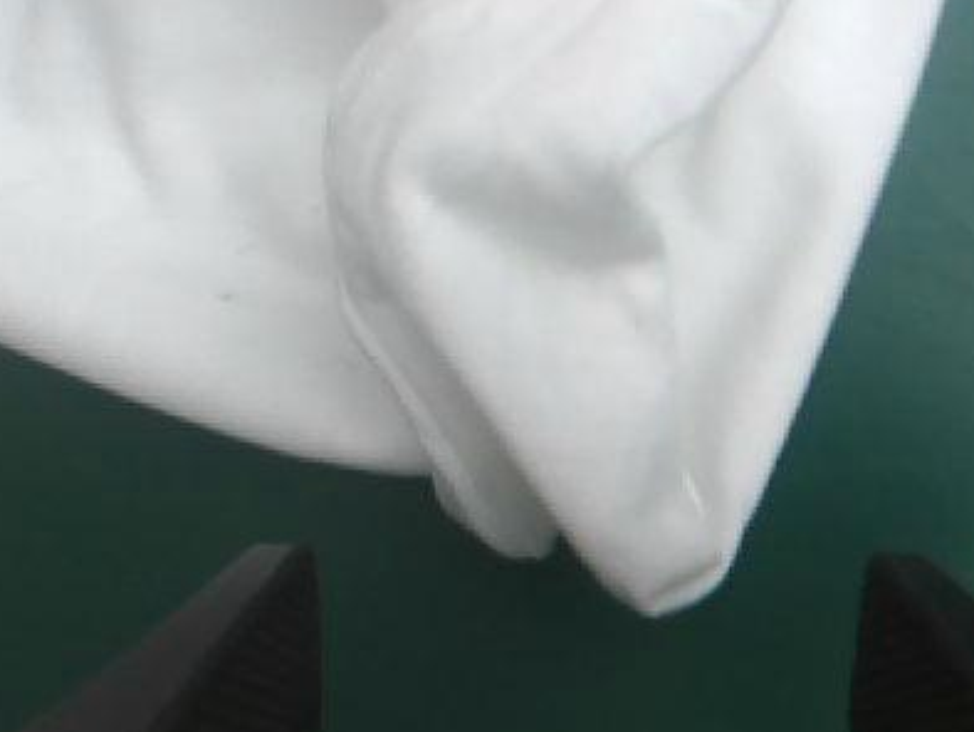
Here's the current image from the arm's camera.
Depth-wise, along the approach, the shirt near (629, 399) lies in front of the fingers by 0.032 m.
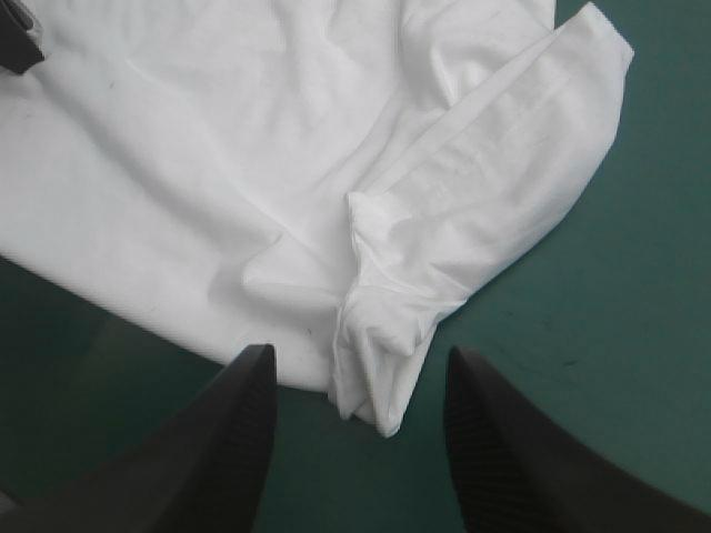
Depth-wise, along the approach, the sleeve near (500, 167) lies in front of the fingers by 0.210 m.
